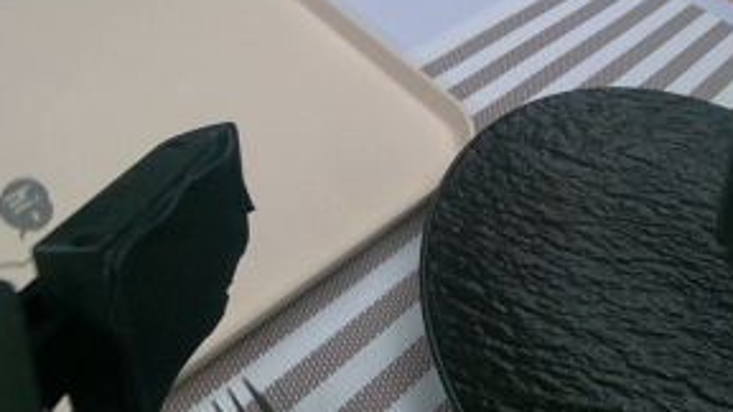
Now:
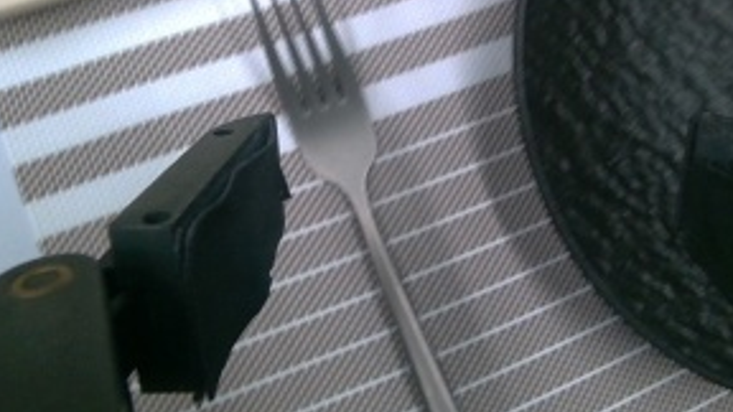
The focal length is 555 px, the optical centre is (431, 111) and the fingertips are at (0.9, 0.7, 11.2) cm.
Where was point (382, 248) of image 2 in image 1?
out of view
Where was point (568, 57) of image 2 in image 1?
[487, 358]
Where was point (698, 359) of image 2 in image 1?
out of view
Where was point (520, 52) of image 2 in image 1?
[444, 371]
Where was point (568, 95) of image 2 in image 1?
[503, 392]
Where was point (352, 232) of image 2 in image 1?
out of view
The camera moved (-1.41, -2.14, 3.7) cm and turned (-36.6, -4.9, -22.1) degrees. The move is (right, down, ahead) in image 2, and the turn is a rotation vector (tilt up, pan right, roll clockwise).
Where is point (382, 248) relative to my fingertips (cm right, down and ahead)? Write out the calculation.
Same point in image 1: out of view, so can't triangulate
Depth: about 17.2 cm
Right of the camera = (x - centre x) * depth / focal length = (382 - 431) * 17.2 / 555 = -1.5 cm
Down from the camera = (y - centre y) * depth / focal length = (248 - 111) * 17.2 / 555 = 4.2 cm
From the fingertips = (right, down, depth) - fingertips = (-1.5, 4.2, 17.2) - (0.9, 0.7, 11.2) = (-2.4, 3.5, 6.0) cm
Is that point where the fingertips would close? no
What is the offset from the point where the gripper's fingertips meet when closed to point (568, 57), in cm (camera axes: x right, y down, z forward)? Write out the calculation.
Same point in image 1: (487, 358)
Lens distortion: small
Without the rotation = (487, 358) rotated by (36.6, 4.9, 22.1) degrees = (506, 7)
Parallax in x = 506 - 568 = -62 px
Pixels from centre = 506 - 431 = 75 px
Depth = (focal length * move right - pixels from centre * move ahead) / parallax = (555 * (-1.41) - 75 * 3.7) / (-62) = (-782.55 - 277.5) / (-62) = -1060.05 / (-62) = 17.1 cm
Right of the camera = (x - centre x) * depth / focal length = (568 - 431) * 17.1 / 555 = 4.2 cm
Down from the camera = (y - centre y) * depth / focal length = (57 - 111) * 17.1 / 555 = -1.7 cm
From the fingertips = (right, down, depth) - fingertips = (4.2, -1.7, 17.1) - (0.9, 0.7, 11.2) = (3.3, -2.4, 5.9) cm
Is that point where the fingertips would close? no
